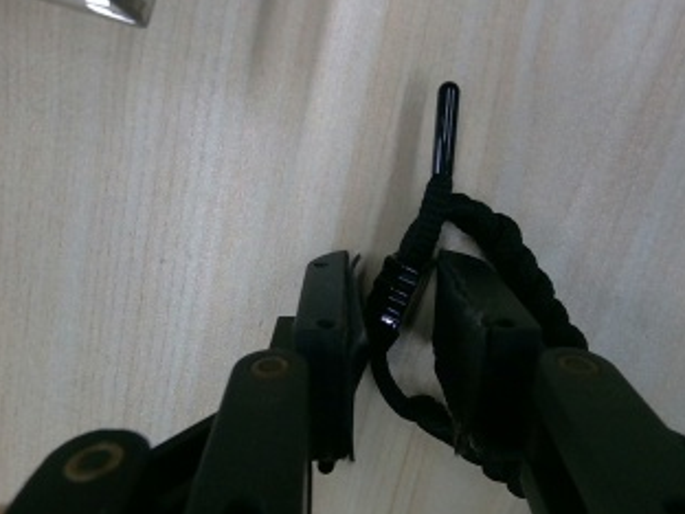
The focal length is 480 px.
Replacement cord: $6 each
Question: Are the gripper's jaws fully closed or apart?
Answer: The jaws are apart, with a gap between them.

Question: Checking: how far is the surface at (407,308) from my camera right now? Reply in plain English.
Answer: Depth: 9.3 centimeters.

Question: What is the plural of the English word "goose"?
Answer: The plural of "goose" is "geese".

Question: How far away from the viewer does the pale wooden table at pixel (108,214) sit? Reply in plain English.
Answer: The pale wooden table at pixel (108,214) sits about 10.9 centimeters away.

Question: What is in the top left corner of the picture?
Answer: It is the edge of a shiny, silvery object that is mostly out of view.

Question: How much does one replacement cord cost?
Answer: $6

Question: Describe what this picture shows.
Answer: A black robotic gripper is positioned around a black braided cord with a glossy rod-shaped end, above a pale wood-grain surface.

